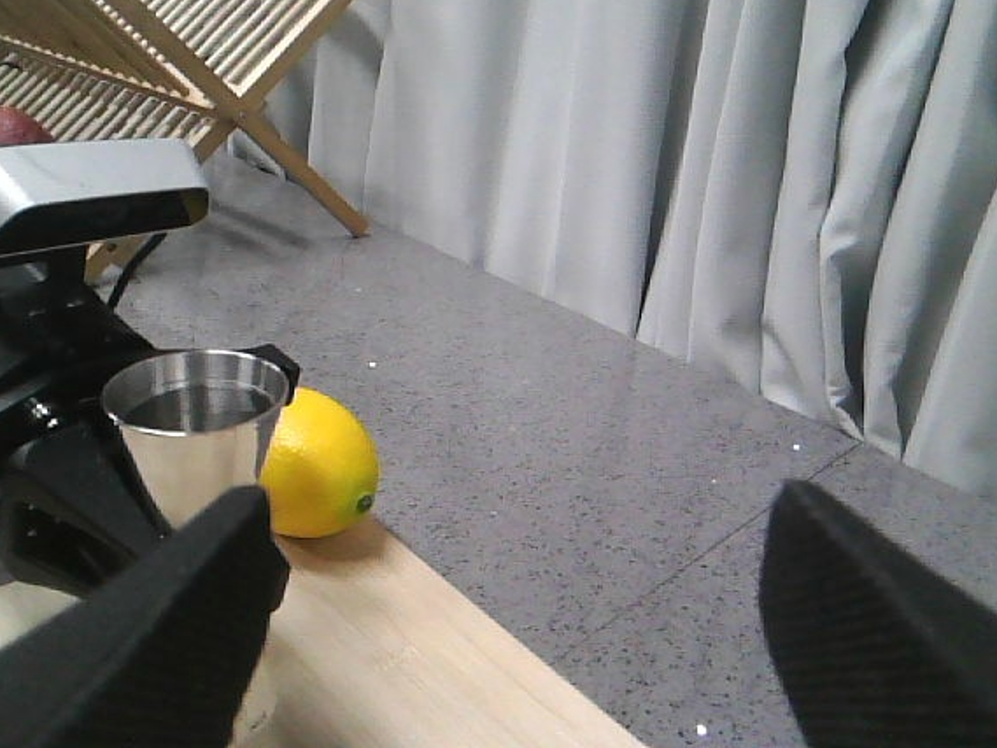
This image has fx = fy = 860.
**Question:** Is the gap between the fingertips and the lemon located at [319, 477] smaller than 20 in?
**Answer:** yes

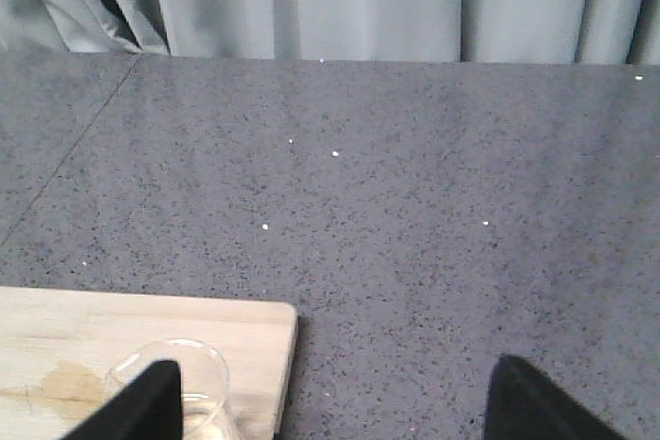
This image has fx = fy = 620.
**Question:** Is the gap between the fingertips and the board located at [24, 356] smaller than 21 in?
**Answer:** yes

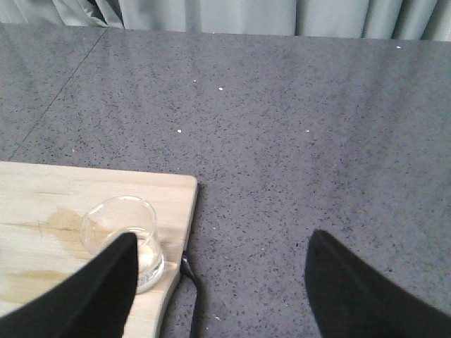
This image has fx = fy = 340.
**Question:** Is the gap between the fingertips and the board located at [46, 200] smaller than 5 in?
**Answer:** no

